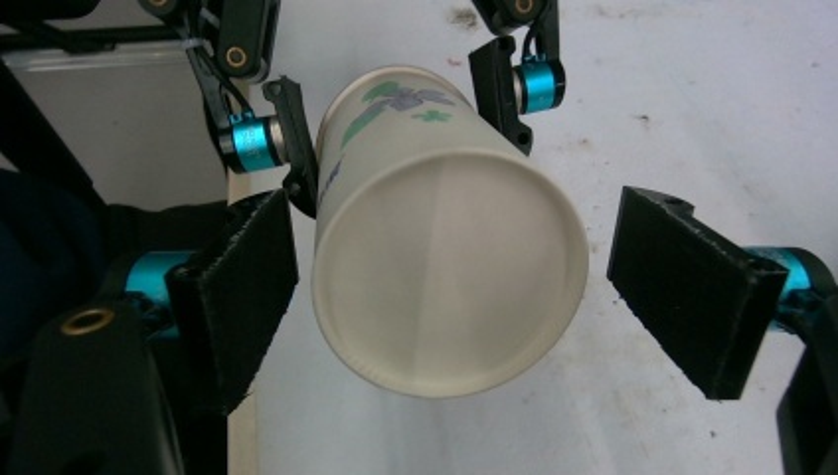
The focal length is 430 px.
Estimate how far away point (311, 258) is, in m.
0.23
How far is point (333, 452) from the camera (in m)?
0.18
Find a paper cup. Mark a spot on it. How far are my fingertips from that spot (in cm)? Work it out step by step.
Where the fingertips would meet: pixel (452, 262), depth: about 11.2 cm
Paper cup: pixel (449, 278), depth: about 8.7 cm
Ahead = object depth - fingertip depth = 8.7 - 11.2 = -2.5 cm
Right of the fingertips: about -0.3 cm
Down from the fingertips: about 0.2 cm
Total distance = sqrt(ahead^2 + right^2 + down^2) = sqrt((-2.5)^2 + (-0.3)^2 + 0.2^2) = 2.5 cm
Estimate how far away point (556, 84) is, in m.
0.13
